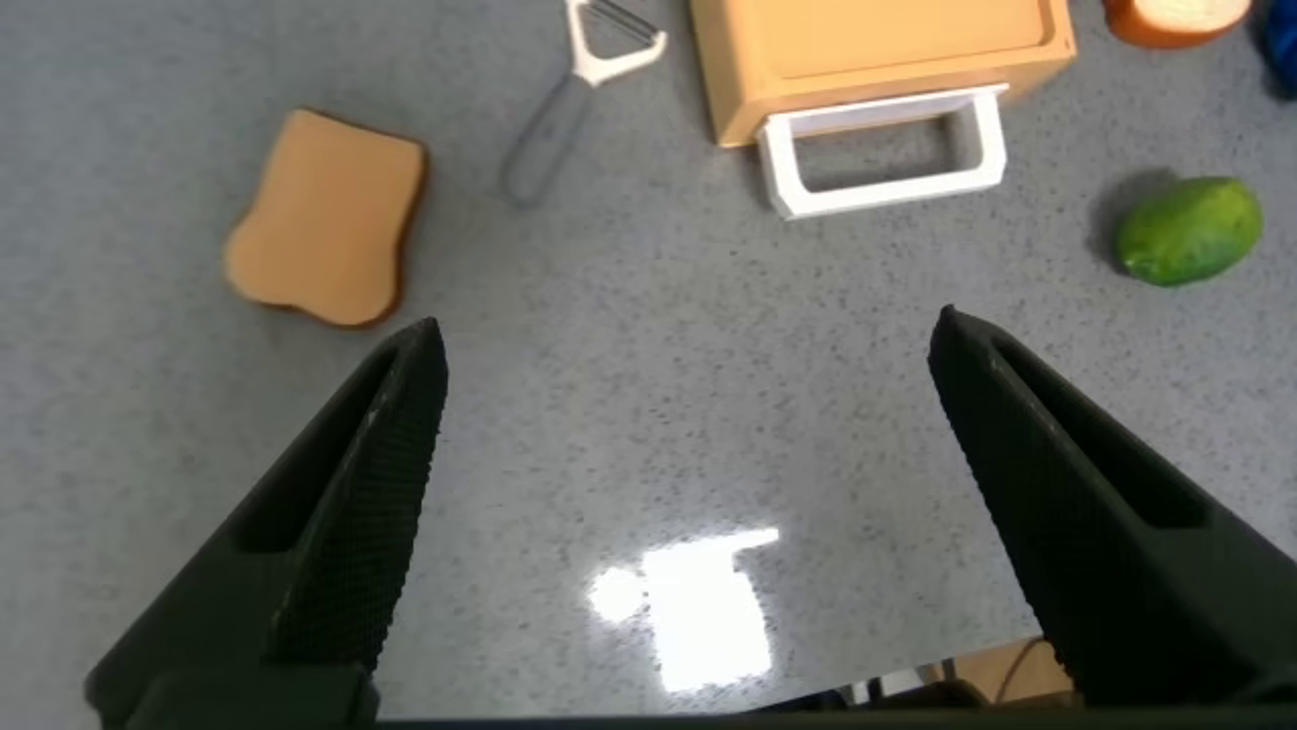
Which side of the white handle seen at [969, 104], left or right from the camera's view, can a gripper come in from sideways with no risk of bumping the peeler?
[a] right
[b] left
a
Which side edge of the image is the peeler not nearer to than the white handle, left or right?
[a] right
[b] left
a
